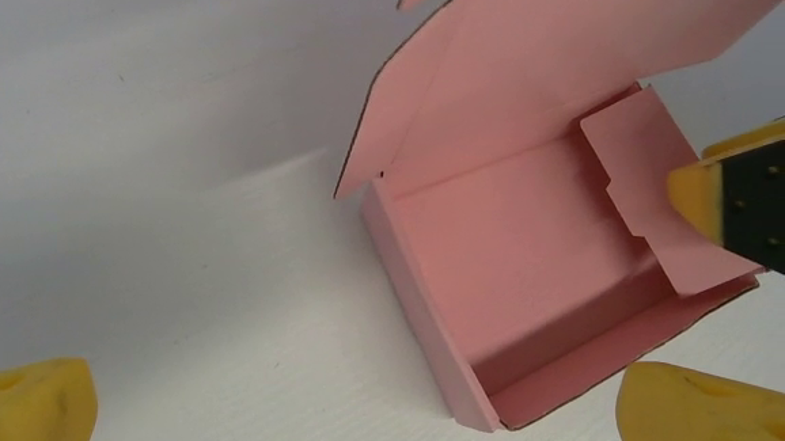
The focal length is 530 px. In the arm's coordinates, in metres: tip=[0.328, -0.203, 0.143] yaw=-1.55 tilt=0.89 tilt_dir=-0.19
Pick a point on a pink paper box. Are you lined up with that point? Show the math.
Pink paper box: at (515, 154)
Where the gripper would land, going straight down: (276, 402)
Gap right in the picture ≈ 0.112 m
Gap up in the picture ≈ 0.117 m
Picture right, in the arm's axes = (cos(yaw), sin(yaw)) = (cos(-1.55), sin(-1.55)) = (0.021, -1.000)
Picture up, in the arm's axes = (-sin(yaw), cos(yaw)) = (1.000, 0.021)
Move = gap right * picture right + gap up * picture up = 0.112 * (0.021, -1.000) + 0.117 * (1.000, 0.021) = (0.119, -0.110) m
Target = tip + move = (0.328, -0.203) + (0.119, -0.110) = (0.447, -0.313) m
Distance to move = sqrt(0.119^2 + (-0.110)^2) = 0.162 m
Lined up (within 0.02 m)? 0.162 >= 0.02, so no
